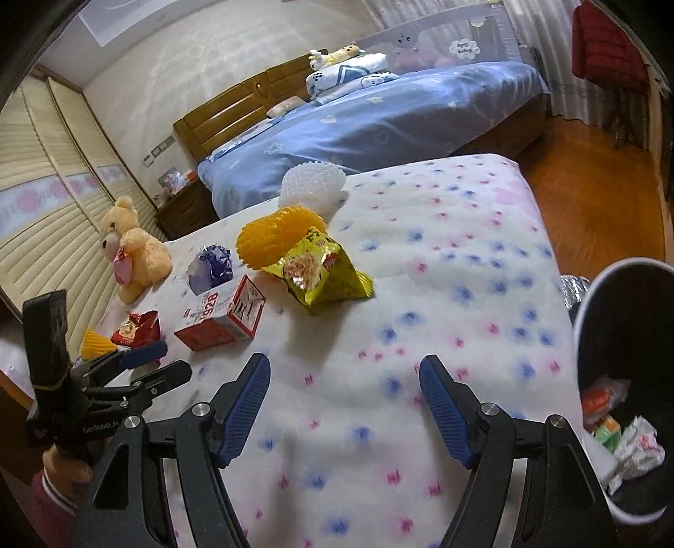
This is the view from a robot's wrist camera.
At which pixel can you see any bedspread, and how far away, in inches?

442,269, 6.4 inches

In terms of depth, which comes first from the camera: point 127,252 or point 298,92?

point 127,252

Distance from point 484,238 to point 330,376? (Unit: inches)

5.6 inches

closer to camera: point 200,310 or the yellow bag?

the yellow bag

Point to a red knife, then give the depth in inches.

This photo doesn't show any red knife.

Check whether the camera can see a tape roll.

nope

